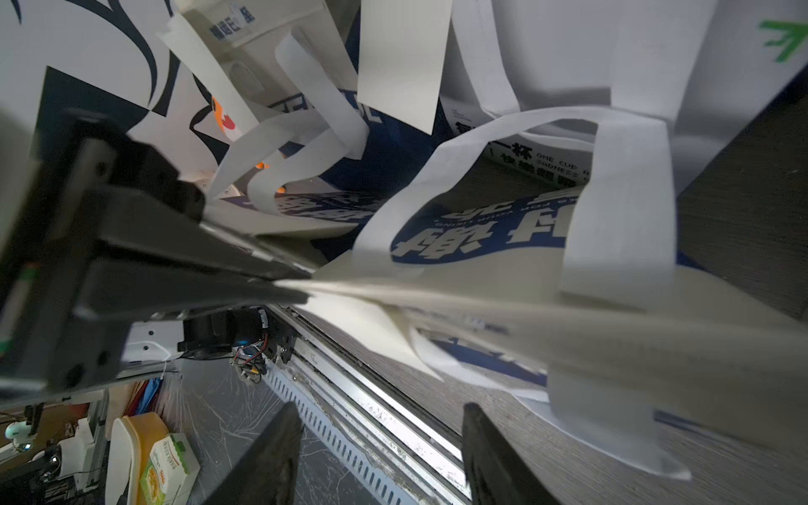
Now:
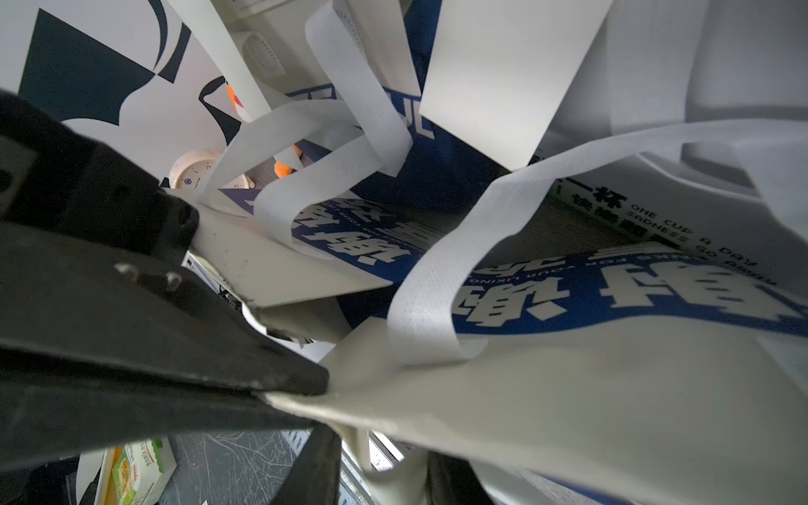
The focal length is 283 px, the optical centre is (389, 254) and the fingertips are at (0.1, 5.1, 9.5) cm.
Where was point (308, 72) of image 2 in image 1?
[281, 87]
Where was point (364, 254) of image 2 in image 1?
[340, 217]
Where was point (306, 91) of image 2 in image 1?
[282, 101]
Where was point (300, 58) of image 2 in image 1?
[273, 77]
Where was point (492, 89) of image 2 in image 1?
[406, 79]
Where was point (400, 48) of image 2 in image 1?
[344, 59]
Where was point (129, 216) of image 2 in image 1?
[167, 194]
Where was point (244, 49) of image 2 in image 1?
[231, 75]
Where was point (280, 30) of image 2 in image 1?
[256, 57]
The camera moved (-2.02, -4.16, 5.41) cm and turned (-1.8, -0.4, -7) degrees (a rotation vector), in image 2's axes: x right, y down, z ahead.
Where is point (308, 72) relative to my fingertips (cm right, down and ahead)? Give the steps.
In image 1: (281, 87)
Lens distortion: small, but non-square pixels can throw off triangulation
Estimated depth ≈ 20.7 cm
Right of the camera ≈ -5.9 cm
Down from the camera ≈ -12.5 cm
From the fingertips = (right, down, depth) - fingertips = (-5.9, -12.5, 20.7) - (0.1, 5.1, 9.5) = (-6.0, -17.6, 11.2) cm
Between the fingers? no
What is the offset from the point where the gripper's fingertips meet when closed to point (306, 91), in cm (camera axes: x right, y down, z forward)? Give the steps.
In image 1: (282, 101)
Lens distortion: small, but non-square pixels can throw off triangulation
Estimated depth ≈ 22.7 cm
Right of the camera ≈ -6.6 cm
Down from the camera ≈ -12.3 cm
From the fingertips = (right, down, depth) - fingertips = (-6.6, -12.3, 22.7) - (0.1, 5.1, 9.5) = (-6.7, -17.4, 13.2) cm
Between the fingers? no
